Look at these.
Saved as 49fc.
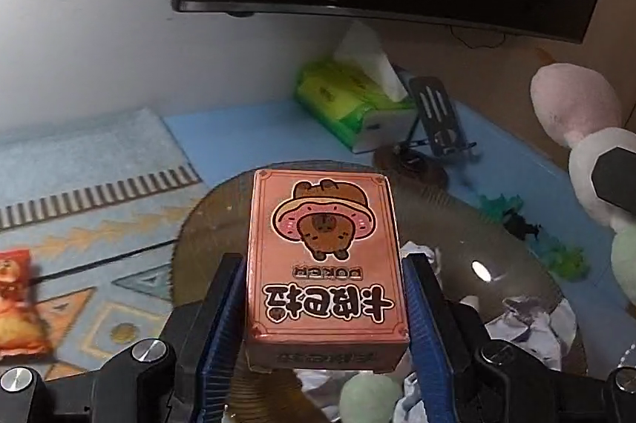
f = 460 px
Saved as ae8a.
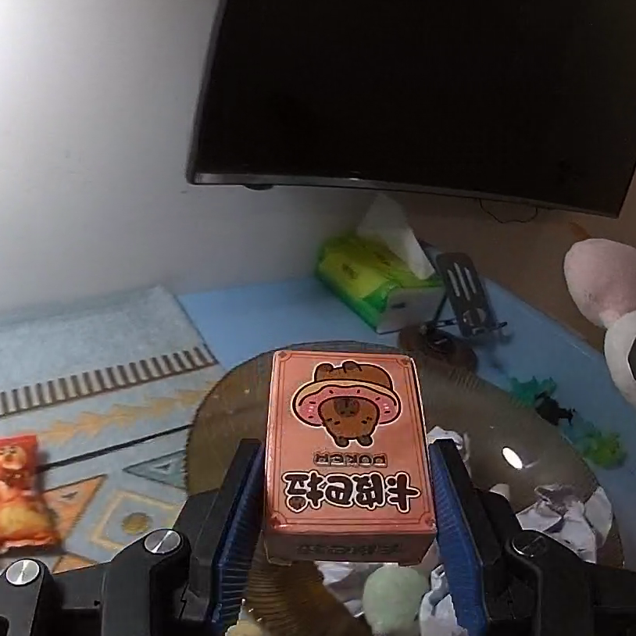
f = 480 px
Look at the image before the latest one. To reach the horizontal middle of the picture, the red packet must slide right.
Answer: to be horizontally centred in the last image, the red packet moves right.
